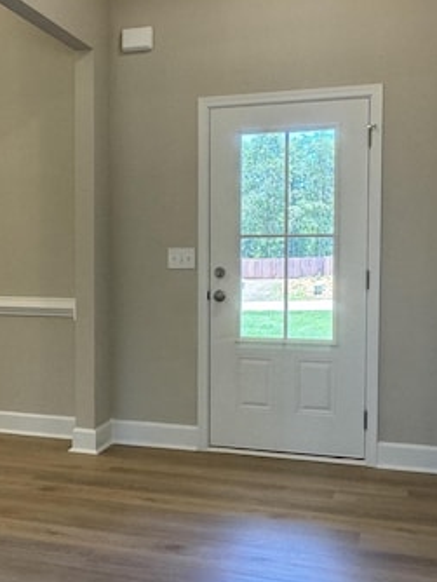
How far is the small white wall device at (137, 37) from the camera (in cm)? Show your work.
Edge pixels: (120, 39), (154, 39)
True size ~ 19.8 cm
Apparent size = 154 - 120 = 34 px
Focal length ~ 640 px
Distance = focal length * true size / apparent size = 640 * 19.8 / 34 = 372.7 cm
